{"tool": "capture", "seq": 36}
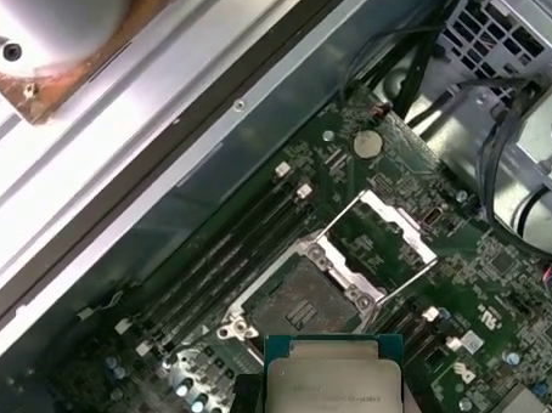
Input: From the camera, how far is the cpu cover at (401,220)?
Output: 0.277 m
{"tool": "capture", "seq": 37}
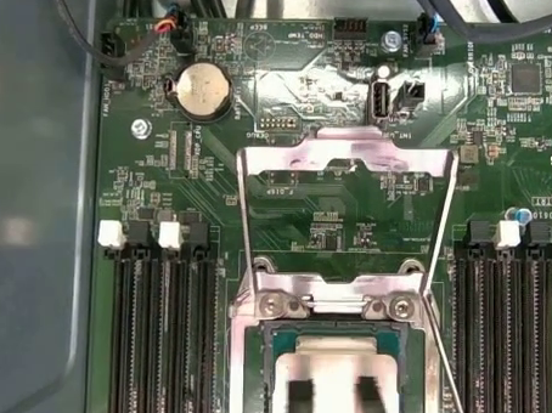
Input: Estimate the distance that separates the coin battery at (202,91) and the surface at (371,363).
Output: 0.114 m
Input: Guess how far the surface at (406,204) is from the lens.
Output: 0.177 m
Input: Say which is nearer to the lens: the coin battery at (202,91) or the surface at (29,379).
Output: the surface at (29,379)
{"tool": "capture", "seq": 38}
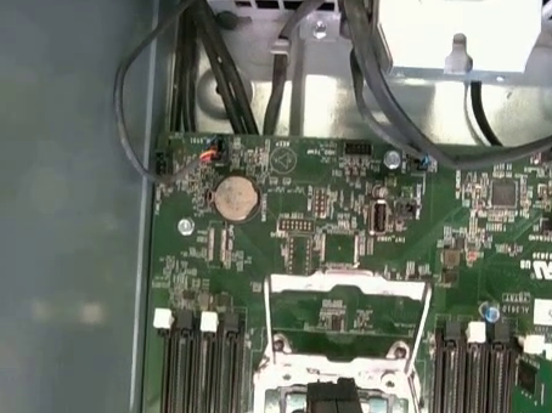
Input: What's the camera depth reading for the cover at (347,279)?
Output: 0.218 m
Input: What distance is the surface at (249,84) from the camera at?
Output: 0.245 m
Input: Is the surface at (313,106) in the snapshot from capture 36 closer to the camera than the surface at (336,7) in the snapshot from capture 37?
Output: no
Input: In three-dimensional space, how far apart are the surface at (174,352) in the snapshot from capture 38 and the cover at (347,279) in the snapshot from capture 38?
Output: 0.085 m
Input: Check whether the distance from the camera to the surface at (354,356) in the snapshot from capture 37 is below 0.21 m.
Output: yes
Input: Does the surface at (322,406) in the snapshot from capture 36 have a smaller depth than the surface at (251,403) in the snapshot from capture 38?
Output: yes
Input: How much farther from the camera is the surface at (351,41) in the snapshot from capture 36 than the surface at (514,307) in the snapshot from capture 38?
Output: 0.054 m
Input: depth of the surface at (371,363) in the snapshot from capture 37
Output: 0.165 m
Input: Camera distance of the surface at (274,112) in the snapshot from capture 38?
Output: 0.239 m
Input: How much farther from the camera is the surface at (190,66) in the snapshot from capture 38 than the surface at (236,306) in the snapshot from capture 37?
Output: 0.071 m
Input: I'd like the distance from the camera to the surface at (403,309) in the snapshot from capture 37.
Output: 0.168 m
